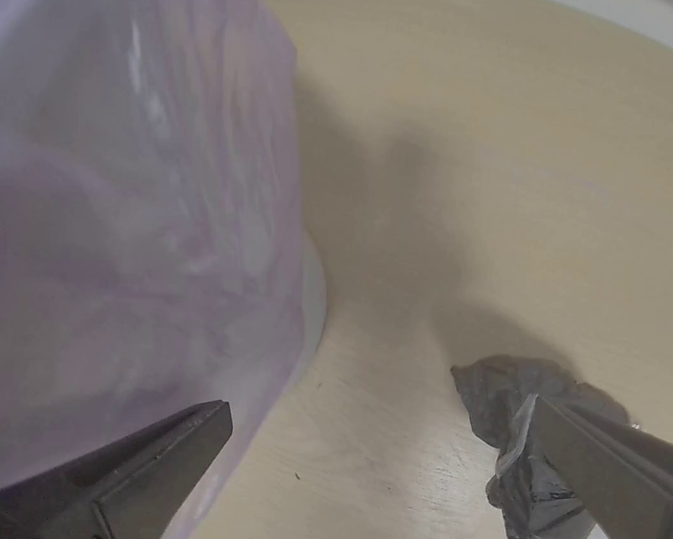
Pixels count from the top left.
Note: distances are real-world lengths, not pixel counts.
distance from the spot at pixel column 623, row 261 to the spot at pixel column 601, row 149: 10.6cm
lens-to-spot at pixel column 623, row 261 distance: 20.8cm
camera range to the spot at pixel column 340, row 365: 24.6cm
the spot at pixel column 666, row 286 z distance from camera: 19.4cm
